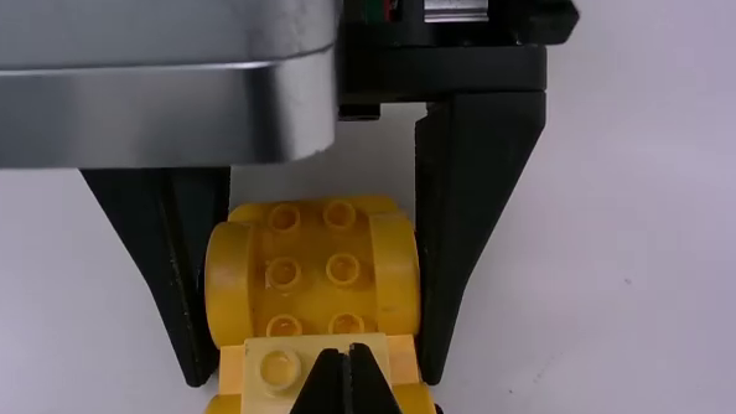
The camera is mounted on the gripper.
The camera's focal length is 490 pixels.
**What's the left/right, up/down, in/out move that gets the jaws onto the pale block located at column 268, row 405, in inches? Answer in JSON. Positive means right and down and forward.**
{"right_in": -0.6, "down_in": 0.4, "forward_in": 0.0}

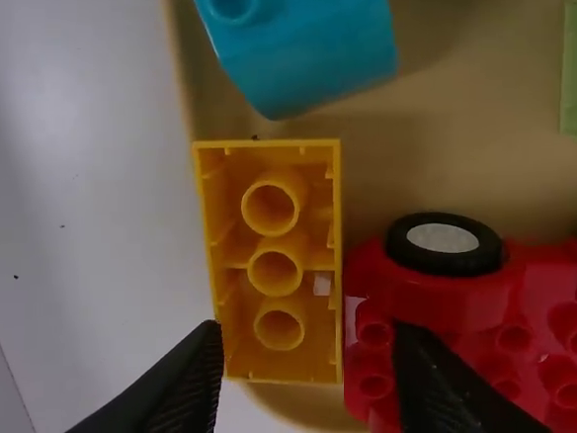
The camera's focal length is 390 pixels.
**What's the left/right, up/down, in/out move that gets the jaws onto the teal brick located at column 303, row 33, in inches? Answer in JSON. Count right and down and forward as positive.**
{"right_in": 0.0, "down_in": -2.7, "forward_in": 0.3}

